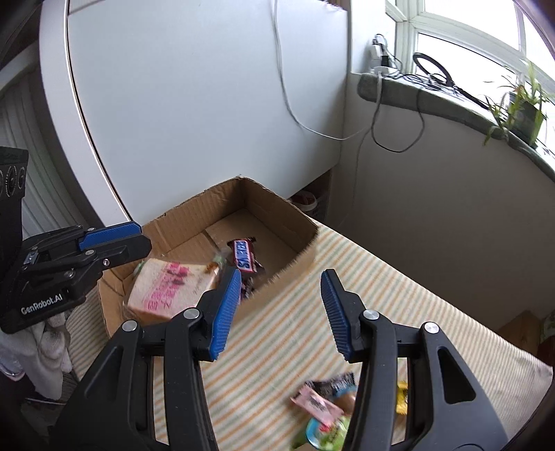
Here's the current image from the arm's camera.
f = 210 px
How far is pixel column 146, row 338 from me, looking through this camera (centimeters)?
6.2 cm
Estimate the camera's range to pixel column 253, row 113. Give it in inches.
14.2 in
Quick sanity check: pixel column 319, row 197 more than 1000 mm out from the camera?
no
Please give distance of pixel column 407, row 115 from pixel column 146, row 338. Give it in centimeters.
62.8 cm
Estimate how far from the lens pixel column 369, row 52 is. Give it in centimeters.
49.0 cm
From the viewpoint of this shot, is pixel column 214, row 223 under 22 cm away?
no
